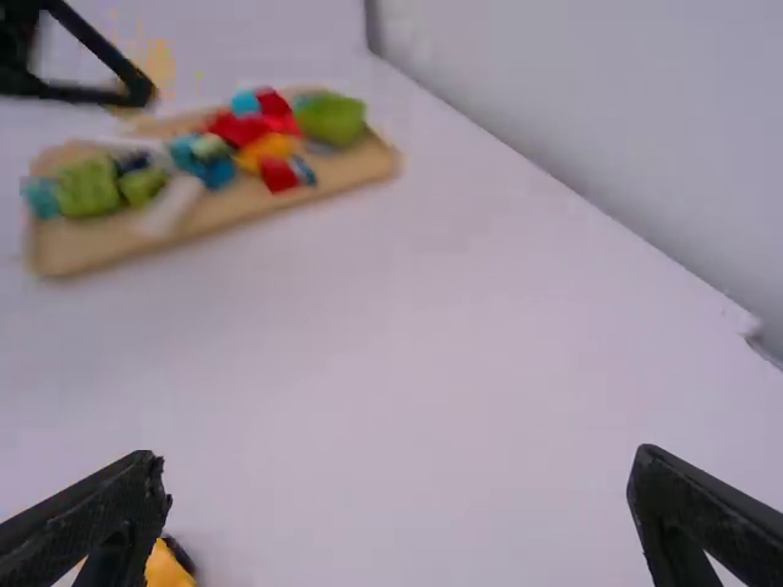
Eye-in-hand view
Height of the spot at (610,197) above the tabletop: 0.0 inches
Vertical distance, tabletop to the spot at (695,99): 4.5 inches
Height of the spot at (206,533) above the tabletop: 0.0 inches
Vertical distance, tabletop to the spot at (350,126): 1.3 inches
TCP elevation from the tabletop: 7.5 inches
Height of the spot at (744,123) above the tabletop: 4.4 inches
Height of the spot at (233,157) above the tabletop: 1.0 inches
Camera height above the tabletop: 11.1 inches
